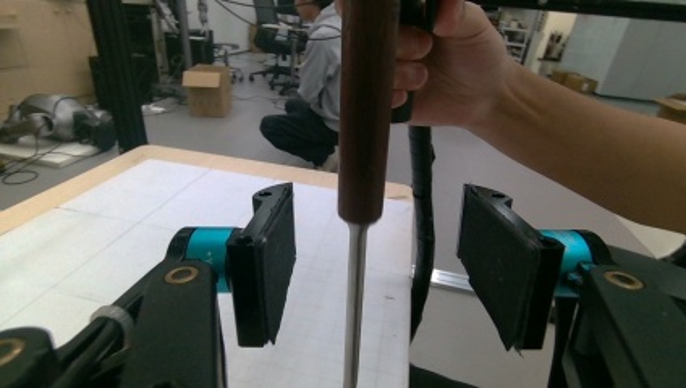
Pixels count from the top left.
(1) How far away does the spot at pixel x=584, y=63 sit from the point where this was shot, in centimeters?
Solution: 397.0 cm or so.
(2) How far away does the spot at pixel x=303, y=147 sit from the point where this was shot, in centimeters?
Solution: 202.0 cm or so.
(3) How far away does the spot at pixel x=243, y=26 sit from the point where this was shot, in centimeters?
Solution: 451.8 cm or so.
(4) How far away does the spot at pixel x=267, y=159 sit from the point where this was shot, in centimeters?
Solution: 233.2 cm or so.
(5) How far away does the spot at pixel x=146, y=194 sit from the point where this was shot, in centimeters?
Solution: 54.8 cm or so.
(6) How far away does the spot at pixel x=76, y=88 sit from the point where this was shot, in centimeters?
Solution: 275.4 cm or so.
